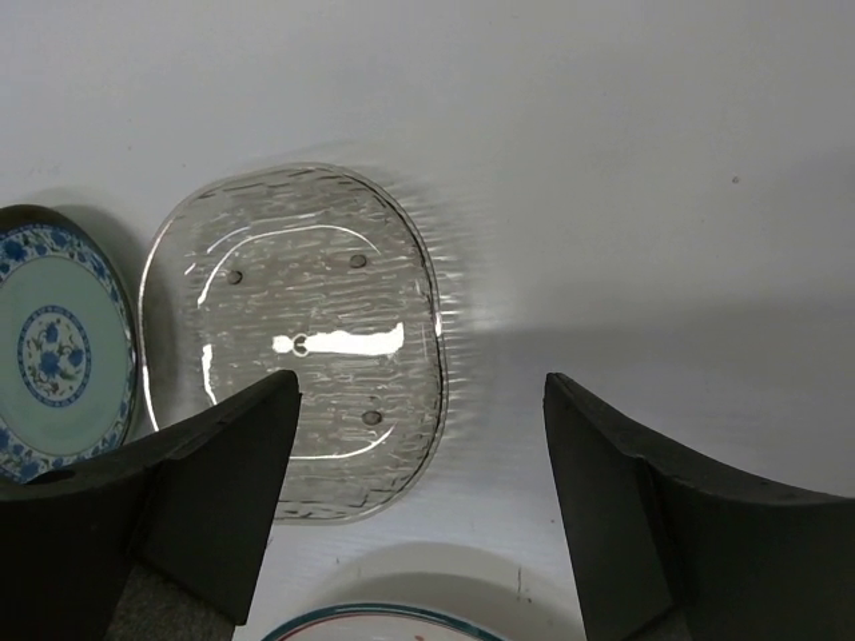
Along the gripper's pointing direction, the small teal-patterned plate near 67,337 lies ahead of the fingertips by 8.4 cm.
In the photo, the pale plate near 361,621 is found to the left of the gripper.
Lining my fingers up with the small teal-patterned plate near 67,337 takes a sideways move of 18.9 cm to the left.
